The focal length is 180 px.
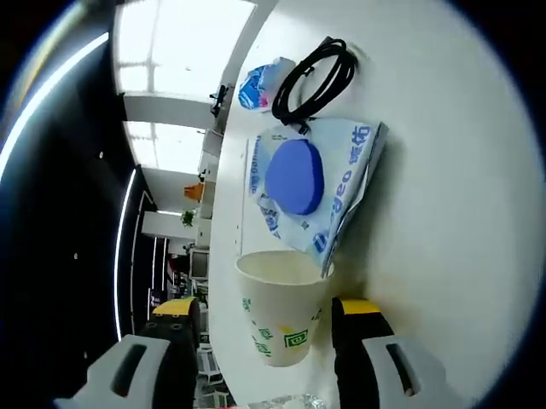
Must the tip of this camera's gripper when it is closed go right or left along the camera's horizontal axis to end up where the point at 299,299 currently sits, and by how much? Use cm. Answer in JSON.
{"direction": "right", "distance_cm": 2.0}

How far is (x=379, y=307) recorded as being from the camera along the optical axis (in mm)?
87

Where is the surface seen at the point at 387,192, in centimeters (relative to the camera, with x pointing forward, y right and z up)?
(9.6, 7.6, 1.4)

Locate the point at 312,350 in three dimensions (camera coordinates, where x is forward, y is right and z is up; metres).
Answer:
(0.130, 0.041, -0.130)

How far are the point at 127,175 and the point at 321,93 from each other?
16.338 ft

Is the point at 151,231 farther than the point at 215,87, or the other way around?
the point at 151,231

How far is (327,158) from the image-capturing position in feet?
0.445

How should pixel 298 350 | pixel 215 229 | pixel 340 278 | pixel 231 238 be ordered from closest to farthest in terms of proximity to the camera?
pixel 298 350
pixel 340 278
pixel 231 238
pixel 215 229

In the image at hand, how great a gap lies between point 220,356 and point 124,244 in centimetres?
456.9

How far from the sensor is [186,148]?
346.8cm

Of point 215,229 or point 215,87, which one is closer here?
point 215,229

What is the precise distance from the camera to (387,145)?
9.6 centimetres

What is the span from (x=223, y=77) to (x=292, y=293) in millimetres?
2696

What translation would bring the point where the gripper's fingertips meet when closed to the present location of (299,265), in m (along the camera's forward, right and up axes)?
(0.004, 0.025, 0.012)

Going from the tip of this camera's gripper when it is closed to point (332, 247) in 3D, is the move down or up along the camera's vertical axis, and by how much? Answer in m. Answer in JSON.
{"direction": "up", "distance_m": 0.030}

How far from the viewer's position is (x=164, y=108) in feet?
7.569

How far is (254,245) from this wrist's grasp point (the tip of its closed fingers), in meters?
0.180

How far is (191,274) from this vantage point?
8.880 feet

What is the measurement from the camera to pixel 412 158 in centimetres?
7.8

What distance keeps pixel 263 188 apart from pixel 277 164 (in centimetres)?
5.3

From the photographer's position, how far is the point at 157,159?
3.740 metres

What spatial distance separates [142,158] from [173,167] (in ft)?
3.077

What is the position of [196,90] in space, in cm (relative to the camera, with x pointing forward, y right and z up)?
(212.0, -112.3, 190.4)

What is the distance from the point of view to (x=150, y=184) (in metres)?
4.494

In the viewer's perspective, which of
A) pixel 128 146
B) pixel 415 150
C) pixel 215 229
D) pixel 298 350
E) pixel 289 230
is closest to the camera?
pixel 415 150

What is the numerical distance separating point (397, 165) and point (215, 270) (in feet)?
2.409

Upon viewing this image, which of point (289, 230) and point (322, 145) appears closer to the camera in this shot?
point (322, 145)
